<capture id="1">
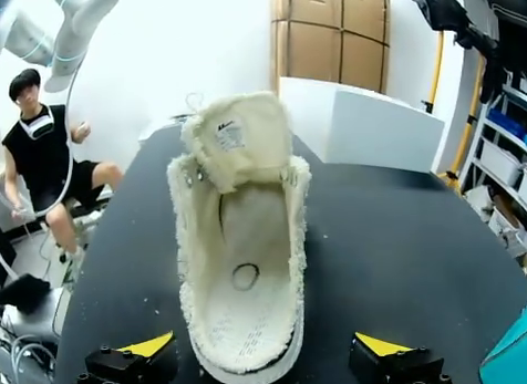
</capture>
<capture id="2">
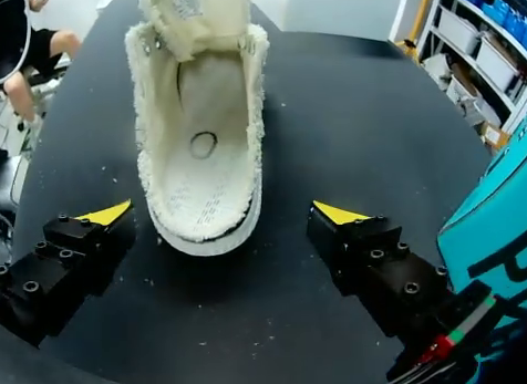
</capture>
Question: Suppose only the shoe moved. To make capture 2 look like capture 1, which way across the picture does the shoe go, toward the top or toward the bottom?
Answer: toward the bottom

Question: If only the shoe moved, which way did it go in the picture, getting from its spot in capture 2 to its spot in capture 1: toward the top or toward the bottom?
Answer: toward the bottom

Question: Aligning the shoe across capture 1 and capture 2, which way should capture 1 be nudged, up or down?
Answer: up

